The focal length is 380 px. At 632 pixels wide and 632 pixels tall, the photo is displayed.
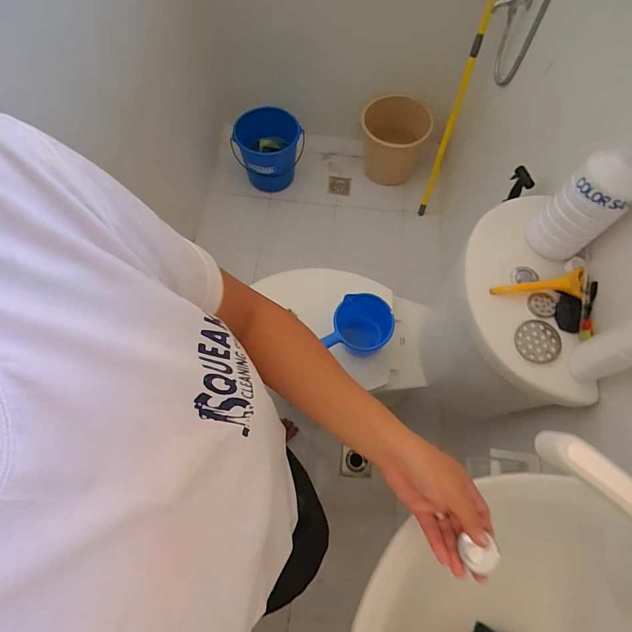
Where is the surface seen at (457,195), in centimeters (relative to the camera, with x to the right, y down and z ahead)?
(58.4, -50.1, 155.5)

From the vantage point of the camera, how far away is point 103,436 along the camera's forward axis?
7.24 inches

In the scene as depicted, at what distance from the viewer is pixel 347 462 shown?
1.297 meters

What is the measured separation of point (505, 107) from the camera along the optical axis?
117.8 centimetres

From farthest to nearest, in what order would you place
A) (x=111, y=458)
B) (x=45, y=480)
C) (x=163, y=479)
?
(x=163, y=479)
(x=111, y=458)
(x=45, y=480)

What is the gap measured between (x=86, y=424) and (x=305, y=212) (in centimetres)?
159.3

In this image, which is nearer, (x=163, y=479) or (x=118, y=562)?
(x=118, y=562)

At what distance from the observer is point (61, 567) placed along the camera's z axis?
0.518 ft

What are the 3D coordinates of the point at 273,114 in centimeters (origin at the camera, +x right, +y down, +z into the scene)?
(-16.9, -80.6, 150.1)

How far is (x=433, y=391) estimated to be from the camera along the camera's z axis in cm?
96.5

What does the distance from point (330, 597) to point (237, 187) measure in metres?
1.586

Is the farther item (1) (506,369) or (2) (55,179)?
(1) (506,369)

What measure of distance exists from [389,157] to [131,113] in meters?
1.009

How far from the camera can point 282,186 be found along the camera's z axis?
5.338 ft

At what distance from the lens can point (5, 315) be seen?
0.525ft

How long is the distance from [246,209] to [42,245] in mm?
1554

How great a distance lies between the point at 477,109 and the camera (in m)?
1.239

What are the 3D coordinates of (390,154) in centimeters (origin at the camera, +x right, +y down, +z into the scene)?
(30.7, -66.7, 155.0)

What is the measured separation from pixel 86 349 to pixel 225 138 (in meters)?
1.598

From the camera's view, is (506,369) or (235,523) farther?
(506,369)

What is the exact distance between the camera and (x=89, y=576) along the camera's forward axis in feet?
0.544

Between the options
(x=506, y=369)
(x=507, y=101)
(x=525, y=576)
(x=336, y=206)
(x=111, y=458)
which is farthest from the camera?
(x=336, y=206)

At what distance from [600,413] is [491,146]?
106.8cm
